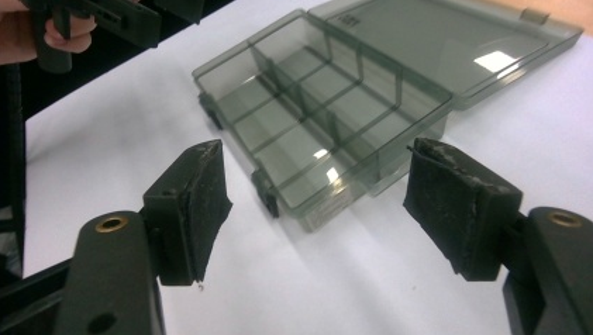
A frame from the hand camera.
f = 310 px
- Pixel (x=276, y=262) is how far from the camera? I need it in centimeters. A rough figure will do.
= 21
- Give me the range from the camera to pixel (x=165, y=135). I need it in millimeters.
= 320
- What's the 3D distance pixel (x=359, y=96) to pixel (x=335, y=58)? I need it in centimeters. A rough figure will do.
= 6
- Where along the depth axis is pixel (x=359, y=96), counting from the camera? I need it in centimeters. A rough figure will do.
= 28
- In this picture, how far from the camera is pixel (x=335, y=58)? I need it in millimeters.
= 310
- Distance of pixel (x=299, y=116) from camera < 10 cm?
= no
